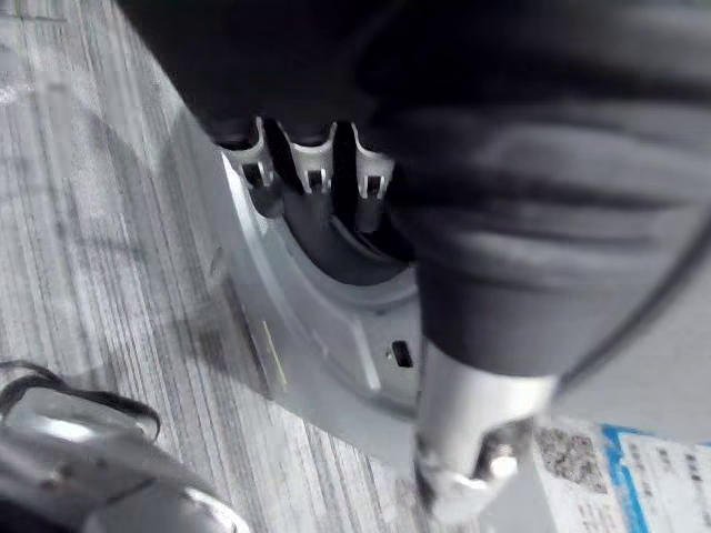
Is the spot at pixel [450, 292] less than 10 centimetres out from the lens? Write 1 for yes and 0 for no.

1

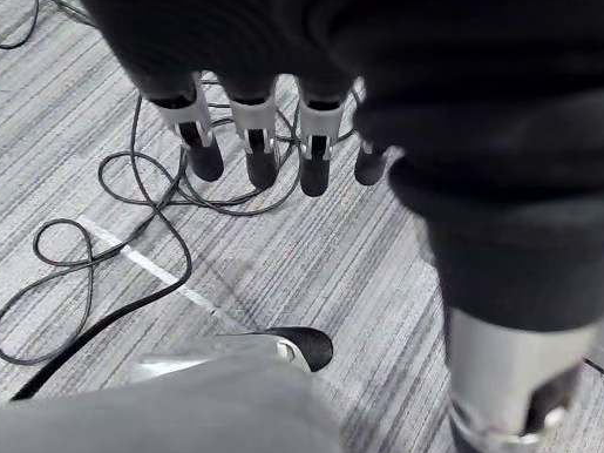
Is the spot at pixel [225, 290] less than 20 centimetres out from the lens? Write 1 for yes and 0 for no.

0

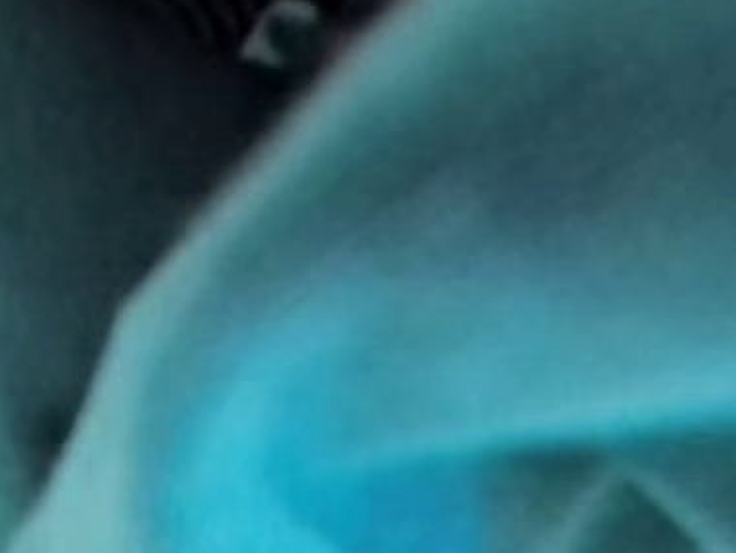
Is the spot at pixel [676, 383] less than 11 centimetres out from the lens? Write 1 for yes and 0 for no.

1

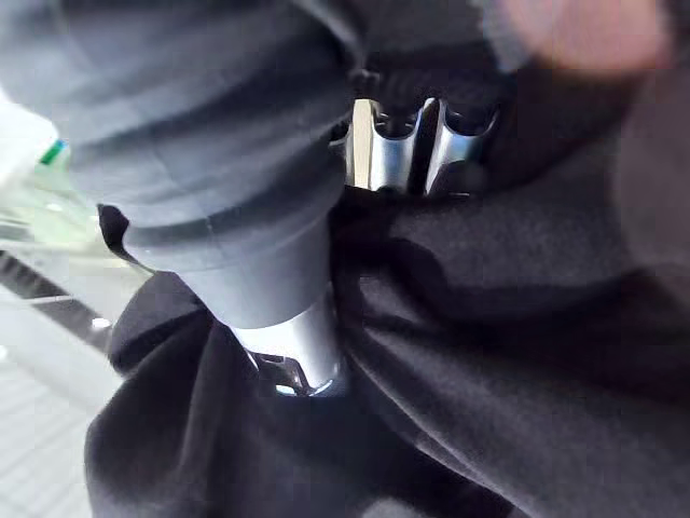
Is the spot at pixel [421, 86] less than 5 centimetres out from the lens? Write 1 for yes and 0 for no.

0

